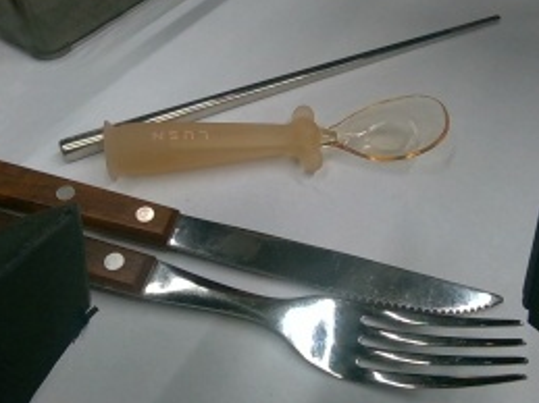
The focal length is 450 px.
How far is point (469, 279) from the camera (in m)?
0.15
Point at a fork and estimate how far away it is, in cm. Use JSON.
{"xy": [367, 341], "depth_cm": 13.1}
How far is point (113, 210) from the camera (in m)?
0.14
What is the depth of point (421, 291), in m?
0.14
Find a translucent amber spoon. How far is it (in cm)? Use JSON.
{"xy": [398, 127], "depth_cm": 19.2}
